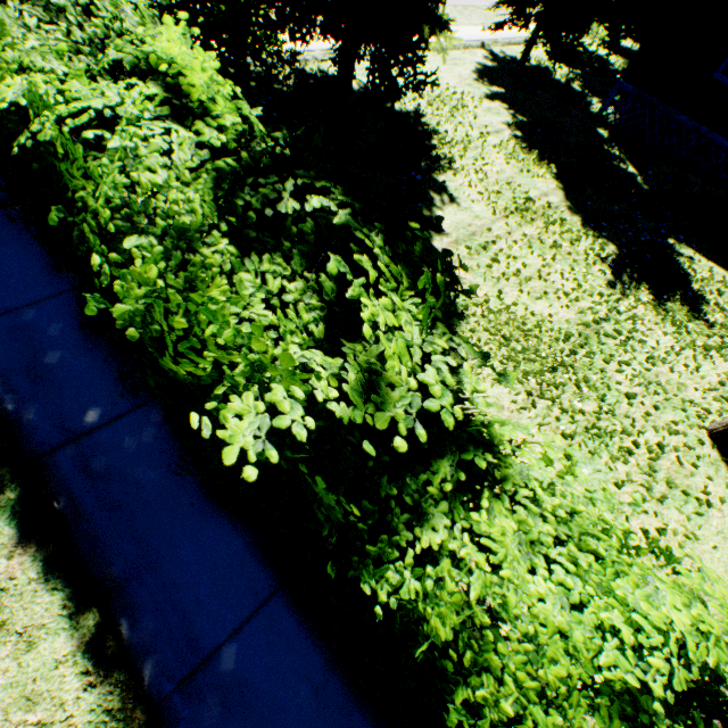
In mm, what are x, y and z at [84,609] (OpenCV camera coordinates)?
(-2128, 1868, 2773)

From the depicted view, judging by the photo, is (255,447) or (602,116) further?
(602,116)

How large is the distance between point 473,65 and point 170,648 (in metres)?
16.0

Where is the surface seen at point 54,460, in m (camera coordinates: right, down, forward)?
(-2.78, 0.86, 3.26)

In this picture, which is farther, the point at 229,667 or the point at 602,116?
the point at 602,116

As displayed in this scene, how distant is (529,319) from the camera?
230 inches

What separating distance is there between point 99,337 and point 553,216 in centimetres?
840

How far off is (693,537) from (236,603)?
17.0 feet

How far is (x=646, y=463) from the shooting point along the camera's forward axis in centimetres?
480

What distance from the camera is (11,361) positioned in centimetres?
364

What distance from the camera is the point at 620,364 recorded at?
566 cm

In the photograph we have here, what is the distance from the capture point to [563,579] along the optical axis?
71.4 inches

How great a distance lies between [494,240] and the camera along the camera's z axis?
6.69 meters

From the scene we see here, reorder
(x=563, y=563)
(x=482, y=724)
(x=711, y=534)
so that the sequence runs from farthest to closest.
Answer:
(x=711, y=534)
(x=563, y=563)
(x=482, y=724)

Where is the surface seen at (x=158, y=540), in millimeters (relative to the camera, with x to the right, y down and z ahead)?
(-1755, 1512, 3111)

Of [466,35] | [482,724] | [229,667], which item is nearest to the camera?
[482,724]

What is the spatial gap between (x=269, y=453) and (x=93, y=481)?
9.15ft

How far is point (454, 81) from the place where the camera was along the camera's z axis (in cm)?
1081

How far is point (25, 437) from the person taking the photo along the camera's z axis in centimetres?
331

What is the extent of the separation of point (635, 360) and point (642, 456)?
1.78 m

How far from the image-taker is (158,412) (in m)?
3.69

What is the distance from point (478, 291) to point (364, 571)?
505 cm

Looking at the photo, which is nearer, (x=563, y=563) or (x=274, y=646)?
(x=563, y=563)
